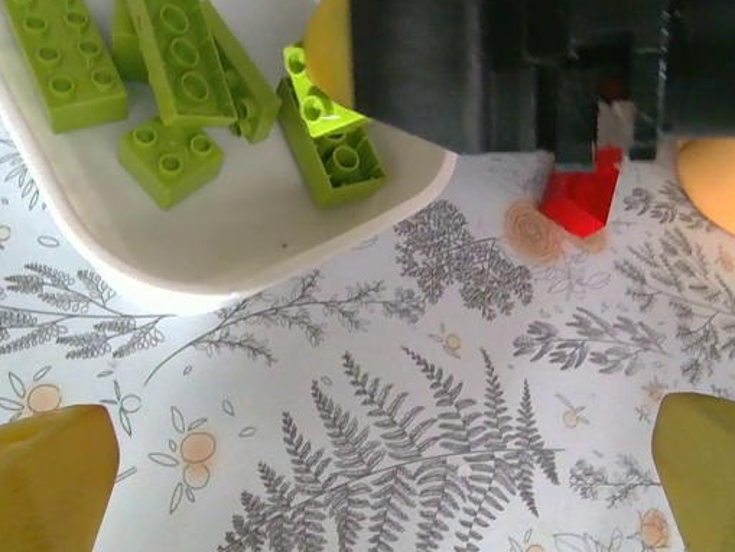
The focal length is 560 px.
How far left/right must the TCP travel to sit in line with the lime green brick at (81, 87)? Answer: left by 12.4cm
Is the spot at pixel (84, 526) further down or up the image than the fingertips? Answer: down
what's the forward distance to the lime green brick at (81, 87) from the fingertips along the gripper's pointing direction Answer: 16.4cm
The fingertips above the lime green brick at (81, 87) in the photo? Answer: no
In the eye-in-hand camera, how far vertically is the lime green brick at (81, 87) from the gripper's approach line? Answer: up by 2.1cm
